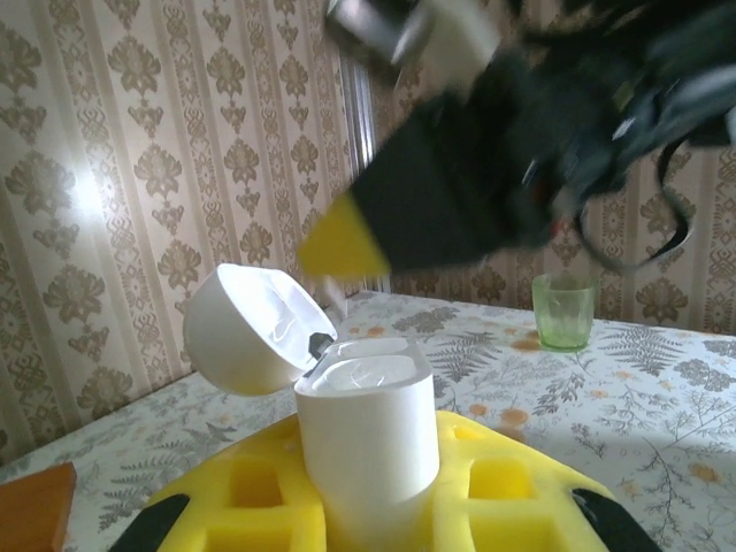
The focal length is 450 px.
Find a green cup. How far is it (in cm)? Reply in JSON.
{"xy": [564, 298], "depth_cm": 57.2}
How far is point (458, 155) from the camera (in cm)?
16.1
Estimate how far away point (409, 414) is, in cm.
6.1
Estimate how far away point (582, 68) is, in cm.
17.0
